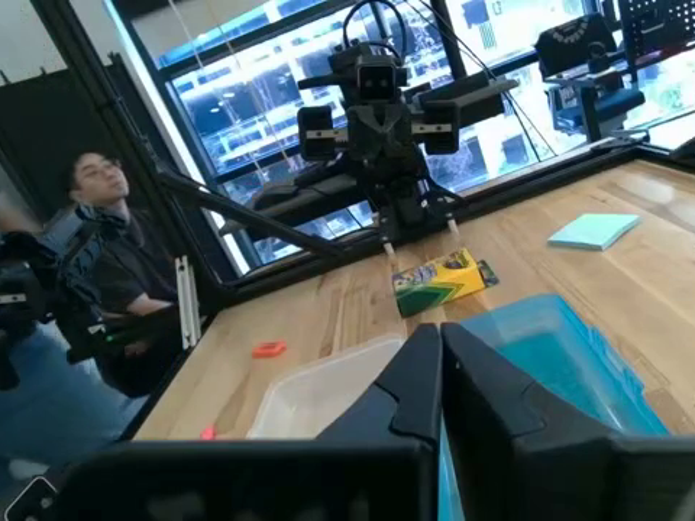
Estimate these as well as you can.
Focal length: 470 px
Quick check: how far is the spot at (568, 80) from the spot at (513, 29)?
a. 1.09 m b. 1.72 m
a
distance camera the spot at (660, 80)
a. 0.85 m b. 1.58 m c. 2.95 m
c
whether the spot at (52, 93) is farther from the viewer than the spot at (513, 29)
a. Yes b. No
b
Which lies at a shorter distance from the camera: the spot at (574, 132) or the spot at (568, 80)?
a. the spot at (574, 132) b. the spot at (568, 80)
b
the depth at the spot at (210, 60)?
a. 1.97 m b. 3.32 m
b
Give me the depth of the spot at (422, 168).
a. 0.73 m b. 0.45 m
a
